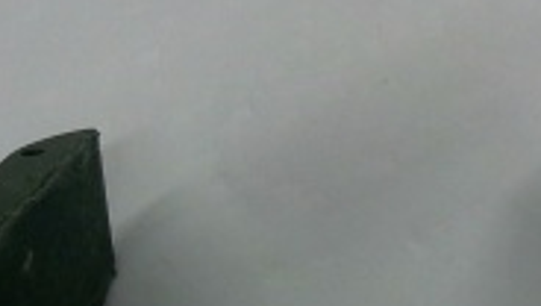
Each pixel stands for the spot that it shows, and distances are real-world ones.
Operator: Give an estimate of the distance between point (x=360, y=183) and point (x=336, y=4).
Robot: 4.7 cm
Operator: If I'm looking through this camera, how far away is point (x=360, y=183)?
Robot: 14.1 cm
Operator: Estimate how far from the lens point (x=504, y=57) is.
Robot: 15.2 cm
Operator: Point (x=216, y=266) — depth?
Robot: 13.6 cm
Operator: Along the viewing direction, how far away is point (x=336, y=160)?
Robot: 14.4 cm
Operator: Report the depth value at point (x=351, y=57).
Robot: 15.4 cm
